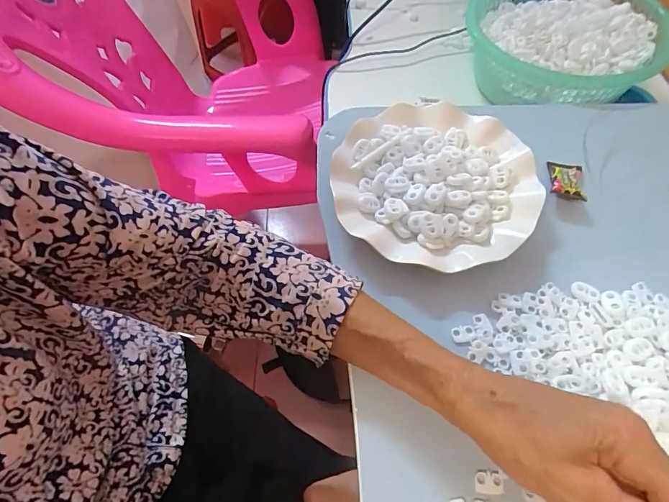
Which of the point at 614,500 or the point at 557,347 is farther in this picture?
the point at 557,347

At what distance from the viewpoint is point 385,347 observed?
0.856 ft

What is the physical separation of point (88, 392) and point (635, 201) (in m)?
0.51

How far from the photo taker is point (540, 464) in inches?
8.02

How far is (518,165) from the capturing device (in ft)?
1.23

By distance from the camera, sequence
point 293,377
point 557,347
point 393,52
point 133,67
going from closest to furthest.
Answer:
1. point 557,347
2. point 393,52
3. point 133,67
4. point 293,377

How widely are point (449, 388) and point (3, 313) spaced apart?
26.9cm

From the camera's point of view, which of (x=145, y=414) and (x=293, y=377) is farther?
(x=293, y=377)

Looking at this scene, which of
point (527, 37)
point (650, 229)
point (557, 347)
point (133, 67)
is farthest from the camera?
point (133, 67)

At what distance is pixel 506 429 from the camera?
213 millimetres

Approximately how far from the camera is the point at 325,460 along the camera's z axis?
47.9cm

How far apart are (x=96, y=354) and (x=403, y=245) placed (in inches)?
10.21

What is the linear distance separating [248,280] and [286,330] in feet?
0.15

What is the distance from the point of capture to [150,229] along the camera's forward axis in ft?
0.87

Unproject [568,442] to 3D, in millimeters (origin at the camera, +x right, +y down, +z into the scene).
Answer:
(116, 95, 202)

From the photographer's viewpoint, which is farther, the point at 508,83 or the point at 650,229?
the point at 508,83

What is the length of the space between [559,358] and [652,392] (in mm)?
58

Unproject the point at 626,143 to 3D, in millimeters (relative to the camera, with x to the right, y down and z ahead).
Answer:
(299, -110, 415)

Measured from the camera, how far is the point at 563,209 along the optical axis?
0.38 metres

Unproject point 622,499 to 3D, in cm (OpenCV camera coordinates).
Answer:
(13.7, 11.8, 19.3)

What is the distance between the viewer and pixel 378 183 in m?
0.37

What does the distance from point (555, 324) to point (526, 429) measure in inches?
5.23

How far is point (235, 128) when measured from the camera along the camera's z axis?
60.3cm
